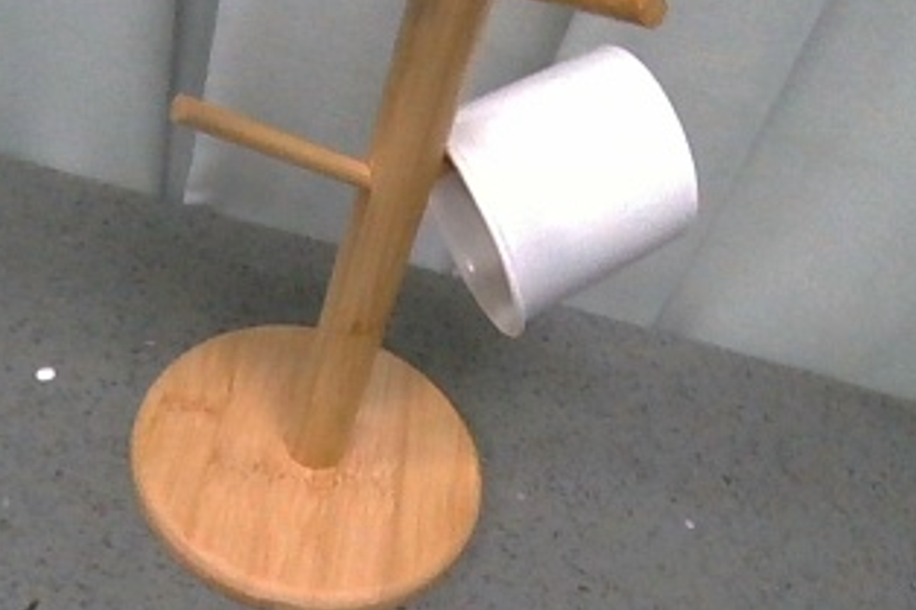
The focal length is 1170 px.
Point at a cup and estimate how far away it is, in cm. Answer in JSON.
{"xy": [567, 185], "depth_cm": 33.2}
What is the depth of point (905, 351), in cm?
55.3
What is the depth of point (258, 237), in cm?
51.8
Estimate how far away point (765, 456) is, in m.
0.518
